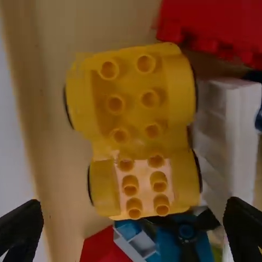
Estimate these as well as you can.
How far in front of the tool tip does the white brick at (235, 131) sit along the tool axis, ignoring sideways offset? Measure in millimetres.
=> 15
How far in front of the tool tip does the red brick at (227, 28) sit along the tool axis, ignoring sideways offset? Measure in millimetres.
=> 29
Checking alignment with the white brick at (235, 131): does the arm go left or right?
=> right
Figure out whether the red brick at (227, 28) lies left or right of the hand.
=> right
